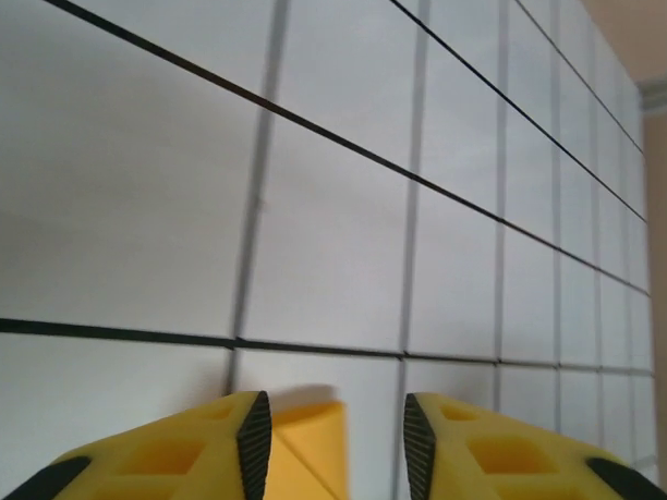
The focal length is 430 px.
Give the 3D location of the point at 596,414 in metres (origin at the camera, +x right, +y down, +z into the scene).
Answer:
(0.248, 0.155, 0.401)

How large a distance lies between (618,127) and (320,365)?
54.1 cm

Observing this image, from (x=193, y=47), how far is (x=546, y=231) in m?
0.314

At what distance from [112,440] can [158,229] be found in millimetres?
91

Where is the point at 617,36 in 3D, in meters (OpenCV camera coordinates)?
(0.363, -0.273, 0.550)

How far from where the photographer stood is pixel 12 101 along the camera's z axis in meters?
0.124

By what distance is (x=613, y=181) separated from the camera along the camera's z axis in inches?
19.70

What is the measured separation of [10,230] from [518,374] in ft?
1.008

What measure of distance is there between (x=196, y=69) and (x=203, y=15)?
0.075ft

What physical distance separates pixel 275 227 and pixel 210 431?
116 millimetres

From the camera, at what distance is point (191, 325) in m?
0.153

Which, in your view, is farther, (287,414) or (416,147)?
(416,147)

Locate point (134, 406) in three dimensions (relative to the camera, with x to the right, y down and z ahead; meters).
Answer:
(-0.064, 0.051, 0.138)

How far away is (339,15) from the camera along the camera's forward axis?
21.8 centimetres

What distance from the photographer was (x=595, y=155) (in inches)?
18.37

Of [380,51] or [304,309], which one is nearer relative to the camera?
[304,309]

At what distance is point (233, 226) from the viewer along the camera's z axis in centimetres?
16.8

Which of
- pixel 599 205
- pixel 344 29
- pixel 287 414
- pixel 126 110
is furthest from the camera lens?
pixel 599 205

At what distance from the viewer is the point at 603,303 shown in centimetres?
44.0

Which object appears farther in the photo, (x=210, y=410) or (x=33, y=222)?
(x=33, y=222)

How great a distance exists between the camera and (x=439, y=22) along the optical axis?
28.1 cm

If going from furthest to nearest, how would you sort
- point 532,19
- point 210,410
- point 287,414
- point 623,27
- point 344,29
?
point 623,27, point 532,19, point 344,29, point 287,414, point 210,410

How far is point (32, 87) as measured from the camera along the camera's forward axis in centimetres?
12.7
